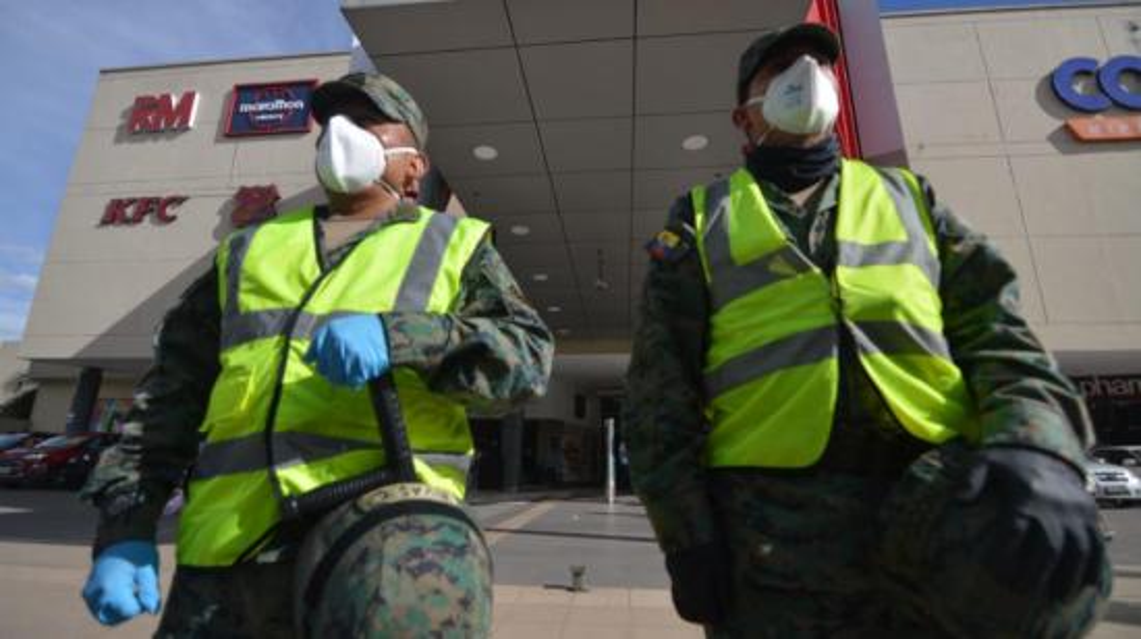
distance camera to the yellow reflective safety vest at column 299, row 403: 106.1 centimetres
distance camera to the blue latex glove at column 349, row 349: 102.1 centimetres
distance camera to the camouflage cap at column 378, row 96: 137.5 centimetres
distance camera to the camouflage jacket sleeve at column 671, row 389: 109.8 centimetres
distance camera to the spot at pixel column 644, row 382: 112.7 centimetres
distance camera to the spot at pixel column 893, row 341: 98.6 centimetres
